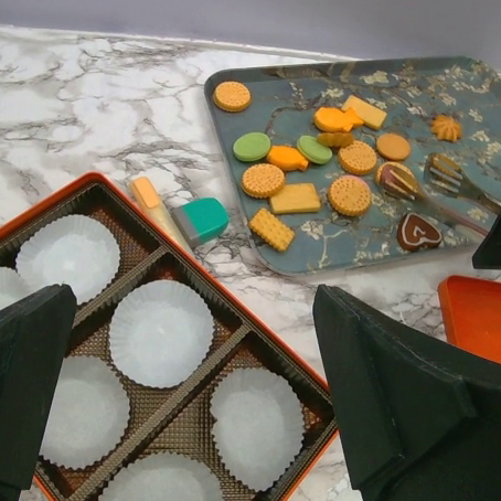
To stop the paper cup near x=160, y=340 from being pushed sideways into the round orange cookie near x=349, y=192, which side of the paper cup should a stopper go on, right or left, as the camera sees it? Right.
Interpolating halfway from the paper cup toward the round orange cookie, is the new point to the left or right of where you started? Right.
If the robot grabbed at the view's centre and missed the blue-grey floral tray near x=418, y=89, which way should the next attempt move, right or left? Right.
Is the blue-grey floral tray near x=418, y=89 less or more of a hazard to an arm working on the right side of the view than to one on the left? More.
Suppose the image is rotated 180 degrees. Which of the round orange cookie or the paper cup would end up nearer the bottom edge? The round orange cookie.
